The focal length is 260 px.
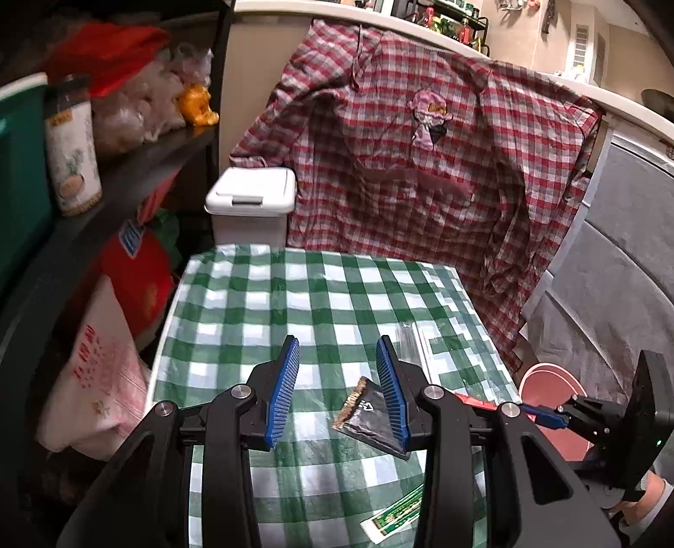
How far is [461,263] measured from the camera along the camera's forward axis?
69.2cm

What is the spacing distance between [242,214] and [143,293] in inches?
9.96

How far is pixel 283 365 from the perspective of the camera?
3.79 inches

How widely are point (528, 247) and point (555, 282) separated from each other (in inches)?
4.13

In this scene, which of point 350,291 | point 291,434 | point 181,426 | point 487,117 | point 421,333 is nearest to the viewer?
point 181,426

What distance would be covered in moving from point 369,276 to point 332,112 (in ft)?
1.436

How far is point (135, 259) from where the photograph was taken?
1.194 feet

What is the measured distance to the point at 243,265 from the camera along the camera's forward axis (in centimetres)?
38.6

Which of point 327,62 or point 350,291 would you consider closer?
point 350,291

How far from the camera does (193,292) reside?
0.321 metres

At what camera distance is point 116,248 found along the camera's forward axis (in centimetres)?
31.1

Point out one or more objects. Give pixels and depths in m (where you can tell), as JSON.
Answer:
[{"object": "white lidded bin", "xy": [251, 194], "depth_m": 0.512}, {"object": "red plaid shirt", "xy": [424, 169], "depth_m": 0.593}, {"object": "black sachet", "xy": [369, 419], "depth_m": 0.241}, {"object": "clear plastic sleeve", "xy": [413, 340]}, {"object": "green-and-white wrapper", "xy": [394, 517]}]

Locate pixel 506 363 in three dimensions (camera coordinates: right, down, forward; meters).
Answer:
(0.470, 0.248, 0.589)

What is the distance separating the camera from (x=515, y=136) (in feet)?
1.344

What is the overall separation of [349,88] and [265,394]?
0.678 m

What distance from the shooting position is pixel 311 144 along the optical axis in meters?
0.628

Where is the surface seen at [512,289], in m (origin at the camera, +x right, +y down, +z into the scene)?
(0.462, 0.040, 0.582)

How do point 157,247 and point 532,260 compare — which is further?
point 532,260
